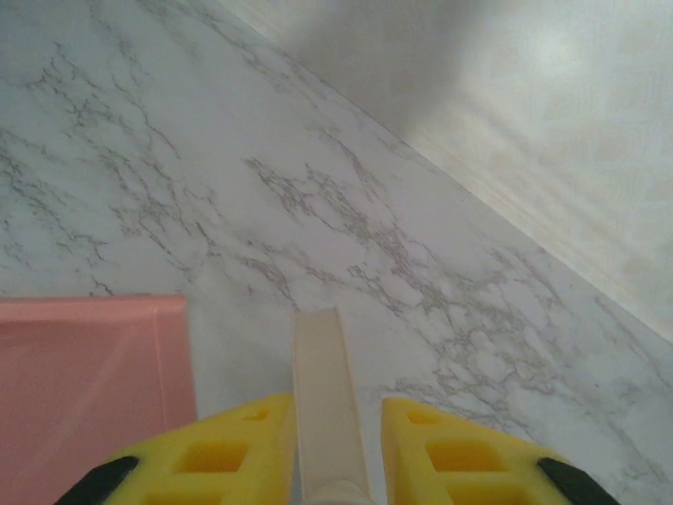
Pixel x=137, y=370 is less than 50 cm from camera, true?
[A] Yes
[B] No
[A]

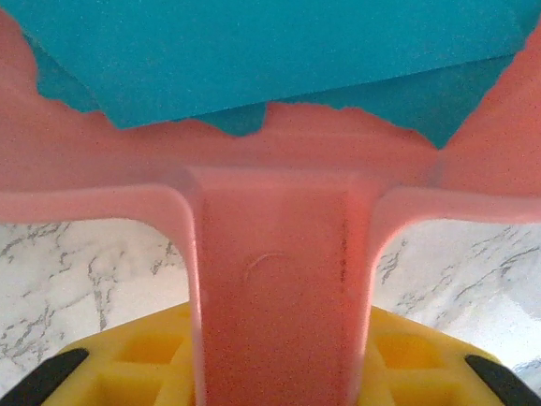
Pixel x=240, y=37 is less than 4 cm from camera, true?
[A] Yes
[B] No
[B]

